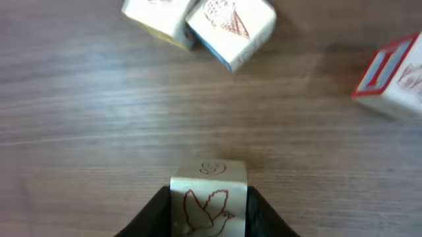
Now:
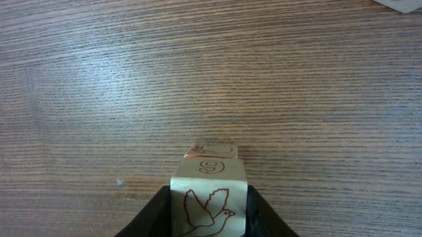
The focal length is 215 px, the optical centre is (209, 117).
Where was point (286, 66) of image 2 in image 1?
[277, 167]
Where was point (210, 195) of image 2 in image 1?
moved
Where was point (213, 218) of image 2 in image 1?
moved
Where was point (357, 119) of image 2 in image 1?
[359, 227]
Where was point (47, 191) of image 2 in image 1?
out of view
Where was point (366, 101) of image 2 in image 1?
[368, 208]
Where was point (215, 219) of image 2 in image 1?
moved
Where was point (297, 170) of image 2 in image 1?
out of view
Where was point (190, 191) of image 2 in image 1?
moved
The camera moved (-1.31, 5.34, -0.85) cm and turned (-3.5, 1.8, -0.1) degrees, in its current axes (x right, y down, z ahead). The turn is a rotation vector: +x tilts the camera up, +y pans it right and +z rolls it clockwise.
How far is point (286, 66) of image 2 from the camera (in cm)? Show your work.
Match in image 1: (277, 167)
Lens distortion: small
Corrected for the turn = (277, 167) rotated by (3.5, -1.8, 0.1) degrees = (269, 153)
Parallax in y = 153 - 66 = 87 px
Pixels from centre = 153 - 117 = 36 px
Depth = (focal length × move down - pixels from centre × move ahead) / parallax = (215 × 5.34 - 36 × (-0.85)) / 87 = (1148.1 - (-30.6)) / 87 = 1178.7 / 87 = 13.5 cm
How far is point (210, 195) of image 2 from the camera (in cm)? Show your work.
Match in image 1: it moved, so can't triangulate
Depth ≈ 8.3 cm
